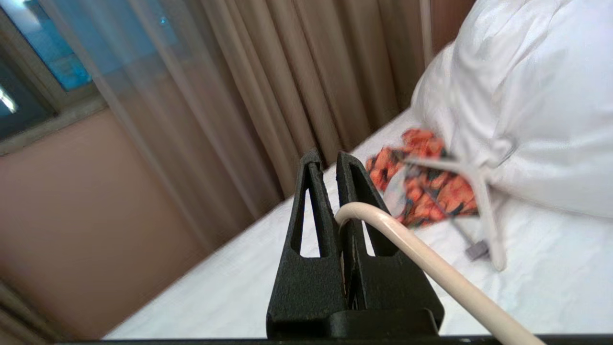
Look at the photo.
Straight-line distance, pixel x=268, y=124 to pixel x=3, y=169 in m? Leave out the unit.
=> 1.06
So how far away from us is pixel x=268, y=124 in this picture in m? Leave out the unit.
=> 1.58
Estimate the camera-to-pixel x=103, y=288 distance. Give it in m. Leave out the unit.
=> 1.41
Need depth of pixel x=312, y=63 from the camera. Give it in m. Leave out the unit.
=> 1.64
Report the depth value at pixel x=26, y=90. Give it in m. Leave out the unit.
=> 1.18
